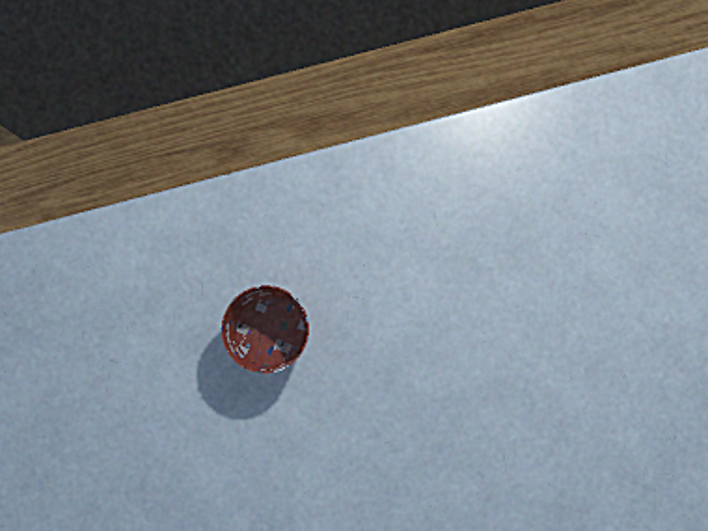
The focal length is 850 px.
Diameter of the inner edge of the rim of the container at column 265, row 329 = 9.0 centimetres
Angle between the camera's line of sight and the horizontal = 84 deg
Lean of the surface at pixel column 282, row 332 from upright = 90 deg
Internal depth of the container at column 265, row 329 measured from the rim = 6.4 centimetres
